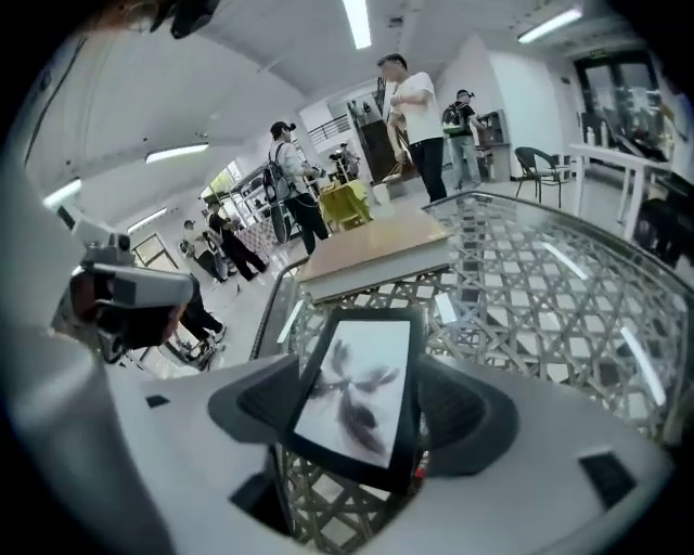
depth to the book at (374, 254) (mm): 205
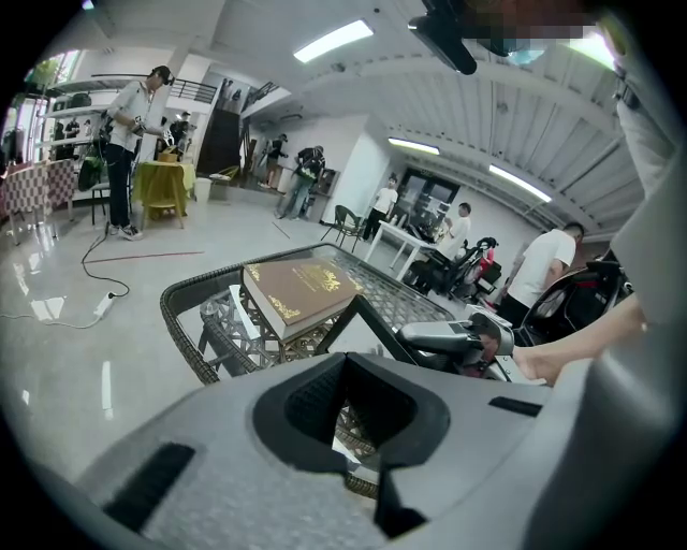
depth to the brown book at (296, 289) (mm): 270
